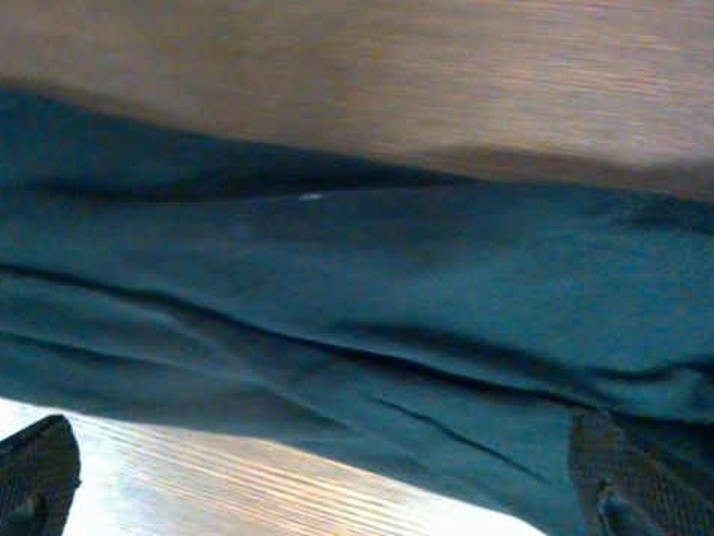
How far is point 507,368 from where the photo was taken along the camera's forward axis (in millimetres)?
169

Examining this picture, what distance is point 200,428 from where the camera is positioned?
187 millimetres

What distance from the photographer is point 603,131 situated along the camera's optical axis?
0.16 metres

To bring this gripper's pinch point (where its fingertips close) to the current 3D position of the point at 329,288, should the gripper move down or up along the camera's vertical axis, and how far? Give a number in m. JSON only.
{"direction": "up", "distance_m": 0.027}

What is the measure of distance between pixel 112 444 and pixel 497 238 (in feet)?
0.57

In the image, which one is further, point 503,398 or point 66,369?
point 66,369

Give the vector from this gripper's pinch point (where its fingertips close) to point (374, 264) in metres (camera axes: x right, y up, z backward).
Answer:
(0.016, 0.036, -0.074)

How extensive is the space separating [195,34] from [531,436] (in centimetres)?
18.7

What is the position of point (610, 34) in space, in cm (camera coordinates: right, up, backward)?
(7.8, 7.2, -15.7)

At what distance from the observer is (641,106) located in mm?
158

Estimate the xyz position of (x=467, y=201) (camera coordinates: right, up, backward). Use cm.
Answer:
(3.6, 2.2, -16.4)

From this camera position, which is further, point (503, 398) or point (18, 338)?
point (18, 338)

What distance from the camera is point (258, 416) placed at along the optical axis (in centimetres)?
18.3

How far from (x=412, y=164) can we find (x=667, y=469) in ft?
0.38

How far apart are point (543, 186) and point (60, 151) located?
0.604 ft

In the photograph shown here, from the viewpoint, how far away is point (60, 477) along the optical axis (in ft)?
0.28

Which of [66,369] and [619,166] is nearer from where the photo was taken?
[619,166]

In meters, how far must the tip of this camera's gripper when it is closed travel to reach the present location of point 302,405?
0.09

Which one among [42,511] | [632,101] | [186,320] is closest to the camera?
[42,511]

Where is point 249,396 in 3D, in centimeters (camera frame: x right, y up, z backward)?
(-4.2, -5.0, -18.3)

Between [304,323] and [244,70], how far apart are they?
9.6 centimetres

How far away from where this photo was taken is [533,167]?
0.536ft

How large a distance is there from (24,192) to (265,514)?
165mm

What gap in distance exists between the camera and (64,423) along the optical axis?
87mm

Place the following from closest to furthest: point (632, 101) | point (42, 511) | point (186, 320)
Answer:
point (42, 511), point (632, 101), point (186, 320)

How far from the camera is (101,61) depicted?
0.596ft

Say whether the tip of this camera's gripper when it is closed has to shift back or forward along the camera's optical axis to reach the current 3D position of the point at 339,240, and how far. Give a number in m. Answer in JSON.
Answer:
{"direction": "forward", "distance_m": 0.075}
